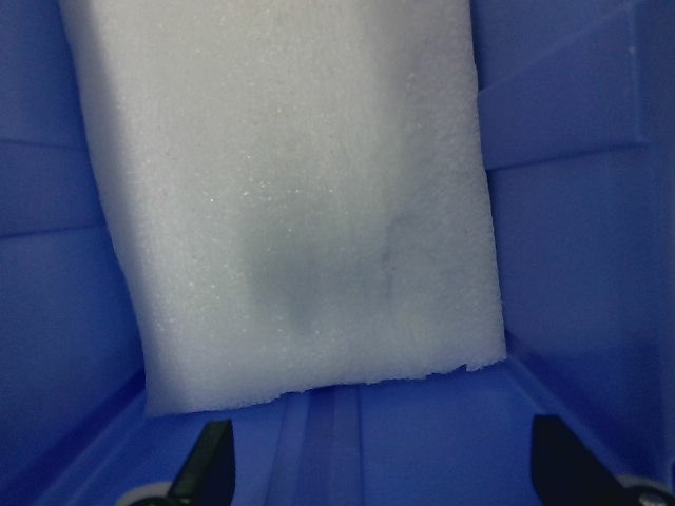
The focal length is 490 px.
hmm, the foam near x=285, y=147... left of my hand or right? left
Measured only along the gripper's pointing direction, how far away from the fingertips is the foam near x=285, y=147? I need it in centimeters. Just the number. 6.0
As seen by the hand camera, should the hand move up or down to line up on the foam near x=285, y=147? up
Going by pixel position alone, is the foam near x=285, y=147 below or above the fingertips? above
